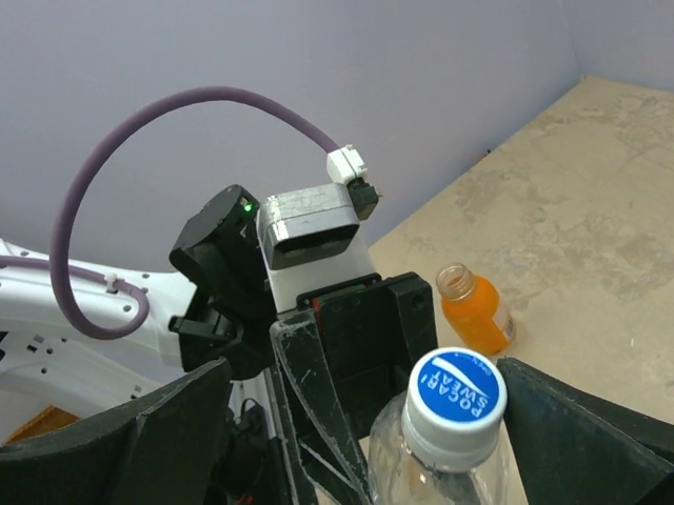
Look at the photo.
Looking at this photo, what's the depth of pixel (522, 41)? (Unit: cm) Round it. 73
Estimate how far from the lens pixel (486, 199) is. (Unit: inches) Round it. 28
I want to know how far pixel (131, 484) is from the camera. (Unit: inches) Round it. 3
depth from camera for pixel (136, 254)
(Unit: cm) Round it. 74
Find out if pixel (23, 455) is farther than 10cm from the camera No
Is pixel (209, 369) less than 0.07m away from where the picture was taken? No
